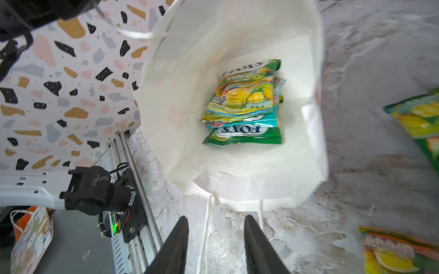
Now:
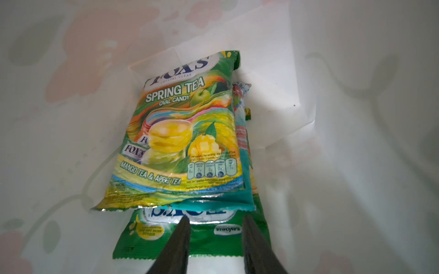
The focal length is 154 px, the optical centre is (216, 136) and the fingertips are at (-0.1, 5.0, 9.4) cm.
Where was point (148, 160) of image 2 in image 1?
[225, 104]
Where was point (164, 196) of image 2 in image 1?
[233, 117]
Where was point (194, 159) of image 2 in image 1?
[250, 101]
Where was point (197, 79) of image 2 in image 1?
[255, 70]
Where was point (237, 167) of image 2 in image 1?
[270, 104]
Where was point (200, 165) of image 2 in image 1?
[253, 103]
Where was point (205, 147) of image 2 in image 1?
[256, 96]
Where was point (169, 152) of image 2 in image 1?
[236, 102]
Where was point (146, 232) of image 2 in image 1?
[218, 138]
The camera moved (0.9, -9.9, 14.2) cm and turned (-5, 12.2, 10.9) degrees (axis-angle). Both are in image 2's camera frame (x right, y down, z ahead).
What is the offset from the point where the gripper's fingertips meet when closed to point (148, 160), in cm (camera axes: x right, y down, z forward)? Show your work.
Match in image 1: (225, 104)
Lens distortion: small, but non-square pixels can throw off triangulation
Depth ≈ 15.0 cm
Right of the camera = (x − centre x) × depth ÷ focal length = (148 − 216) × 15.0 ÷ 154 = -6.6 cm
Down from the camera = (y − centre y) × depth ÷ focal length = (160 − 136) × 15.0 ÷ 154 = 2.3 cm
From the fingertips = (right, down, depth) − fingertips = (-6.6, 2.3, 15.0) − (-0.1, 5.0, 9.4) = (-6.5, -2.7, 5.6) cm
Would the fingertips close on that exact spot? no
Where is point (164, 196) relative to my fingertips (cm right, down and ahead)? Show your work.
Match in image 1: (233, 117)
Lens distortion: small, but non-square pixels can throw off triangulation
Depth ≈ 13.0 cm
Right of the camera ≈ -4.3 cm
Down from the camera ≈ 4.8 cm
From the fingertips = (right, down, depth) − fingertips = (-4.3, 4.8, 13.0) − (-0.1, 5.0, 9.4) = (-4.2, -0.2, 3.6) cm
Would the fingertips close on that exact spot? no
